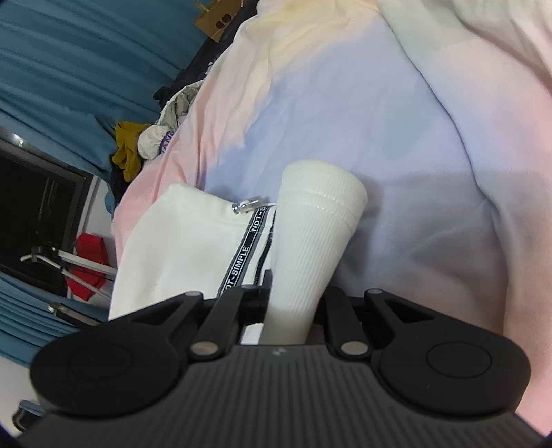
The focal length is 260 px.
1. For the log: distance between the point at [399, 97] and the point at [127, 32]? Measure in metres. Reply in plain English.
Measured in 3D, the distance from the point at [399, 97] to the point at [127, 32] is 1.73 m.
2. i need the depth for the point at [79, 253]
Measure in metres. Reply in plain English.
Relative to the camera, the point at [79, 253] sits at a depth of 1.20 m.
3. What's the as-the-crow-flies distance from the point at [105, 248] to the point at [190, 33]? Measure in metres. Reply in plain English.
The straight-line distance between the point at [105, 248] and the point at [190, 33] is 1.51 m.
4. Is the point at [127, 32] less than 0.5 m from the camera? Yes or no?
no
